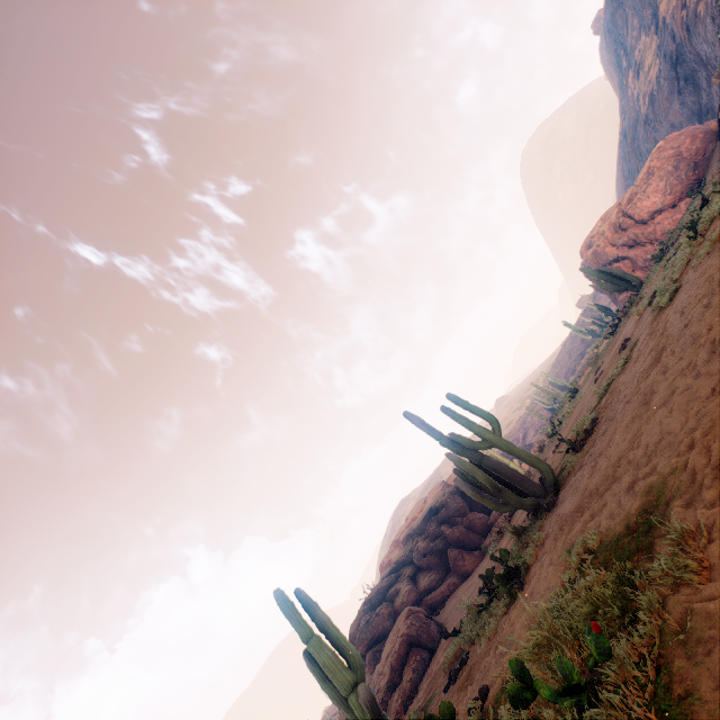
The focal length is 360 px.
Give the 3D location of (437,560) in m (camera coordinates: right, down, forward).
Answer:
(3.83, 9.98, 17.89)

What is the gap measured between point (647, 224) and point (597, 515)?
27.4 meters

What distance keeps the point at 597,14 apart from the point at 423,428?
104249 millimetres

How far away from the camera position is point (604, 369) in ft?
41.6

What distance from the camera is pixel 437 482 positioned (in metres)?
78.1

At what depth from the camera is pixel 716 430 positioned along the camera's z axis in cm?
236

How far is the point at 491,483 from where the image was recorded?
7785 millimetres

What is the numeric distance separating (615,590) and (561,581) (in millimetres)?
1874

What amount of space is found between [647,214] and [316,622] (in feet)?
95.0

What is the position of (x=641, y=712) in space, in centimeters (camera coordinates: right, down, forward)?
(116, 145, 148)

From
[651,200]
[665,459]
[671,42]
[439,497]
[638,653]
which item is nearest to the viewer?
[638,653]

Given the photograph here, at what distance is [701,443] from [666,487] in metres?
0.40

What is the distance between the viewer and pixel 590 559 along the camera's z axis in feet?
10.6

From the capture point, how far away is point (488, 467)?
8.60m

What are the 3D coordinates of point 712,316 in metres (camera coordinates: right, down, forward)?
(3.87, -0.48, 3.95)

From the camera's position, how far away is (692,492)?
2.25 m

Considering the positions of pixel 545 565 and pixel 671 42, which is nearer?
pixel 545 565

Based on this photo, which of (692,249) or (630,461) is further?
(692,249)

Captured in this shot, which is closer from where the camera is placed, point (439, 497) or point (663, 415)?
point (663, 415)

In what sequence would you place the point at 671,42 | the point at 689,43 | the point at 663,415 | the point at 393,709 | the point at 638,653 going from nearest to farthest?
the point at 638,653 → the point at 663,415 → the point at 393,709 → the point at 689,43 → the point at 671,42

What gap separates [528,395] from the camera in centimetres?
7662

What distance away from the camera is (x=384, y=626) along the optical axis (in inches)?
679

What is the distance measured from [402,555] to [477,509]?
17.5ft
